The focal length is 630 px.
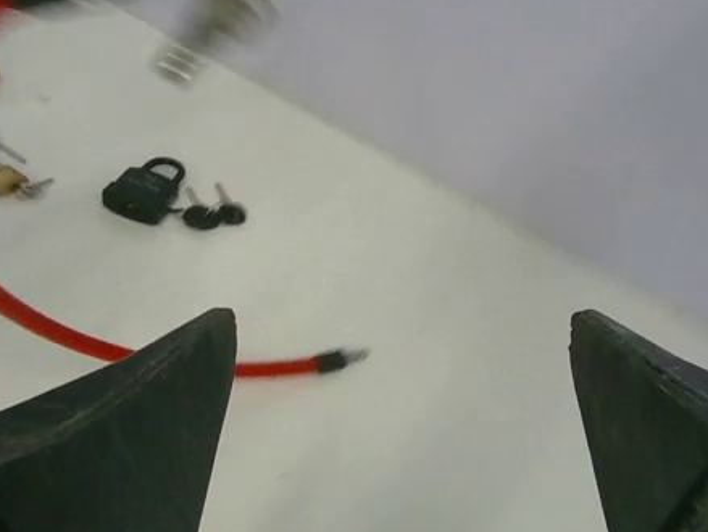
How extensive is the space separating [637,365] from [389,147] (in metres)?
0.688

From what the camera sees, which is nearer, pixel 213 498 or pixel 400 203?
pixel 213 498

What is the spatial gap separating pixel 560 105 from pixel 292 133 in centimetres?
31.3

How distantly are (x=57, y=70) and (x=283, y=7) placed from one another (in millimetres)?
273

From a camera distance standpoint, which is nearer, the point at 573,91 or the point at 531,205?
the point at 573,91

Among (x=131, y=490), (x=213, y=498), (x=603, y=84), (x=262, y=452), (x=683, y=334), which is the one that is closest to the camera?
(x=131, y=490)

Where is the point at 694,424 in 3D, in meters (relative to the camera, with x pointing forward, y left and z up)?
(0.082, -0.046, -0.021)

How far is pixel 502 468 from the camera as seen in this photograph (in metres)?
0.518

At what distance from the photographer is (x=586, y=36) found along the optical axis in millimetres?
573

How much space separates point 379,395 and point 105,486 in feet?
1.524

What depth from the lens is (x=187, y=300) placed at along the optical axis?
57.1 centimetres

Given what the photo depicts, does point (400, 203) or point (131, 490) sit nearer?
point (131, 490)

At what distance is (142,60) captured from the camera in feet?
2.622

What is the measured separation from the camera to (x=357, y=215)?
0.688 meters

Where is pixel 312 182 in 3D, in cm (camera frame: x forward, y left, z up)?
(70.8, 4.6, 9.3)

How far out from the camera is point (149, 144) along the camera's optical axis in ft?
2.291

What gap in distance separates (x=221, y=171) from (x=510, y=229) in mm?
330

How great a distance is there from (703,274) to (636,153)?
0.523 ft

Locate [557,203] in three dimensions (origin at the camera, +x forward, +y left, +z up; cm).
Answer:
(69.7, -23.0, 7.0)

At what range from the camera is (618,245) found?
0.688m

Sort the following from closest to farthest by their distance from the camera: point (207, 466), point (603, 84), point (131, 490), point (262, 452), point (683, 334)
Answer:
1. point (131, 490)
2. point (207, 466)
3. point (262, 452)
4. point (603, 84)
5. point (683, 334)

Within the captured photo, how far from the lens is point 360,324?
590 millimetres

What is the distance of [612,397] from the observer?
11.6 cm
